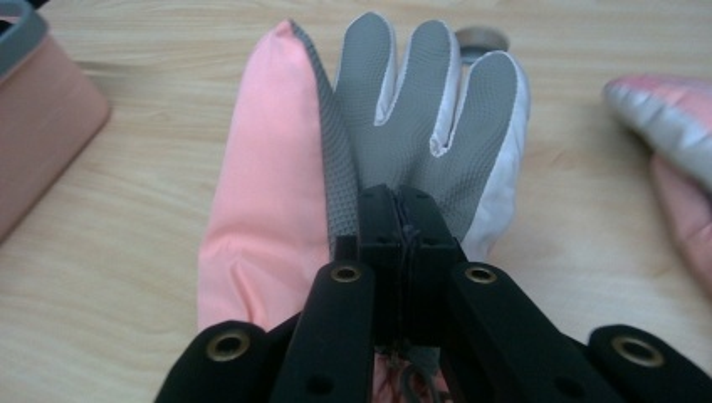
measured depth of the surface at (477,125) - 123 mm
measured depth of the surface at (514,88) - 123 mm
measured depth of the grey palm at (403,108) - 140 mm
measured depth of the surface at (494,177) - 111 mm
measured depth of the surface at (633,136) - 216 mm
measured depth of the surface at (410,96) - 141 mm
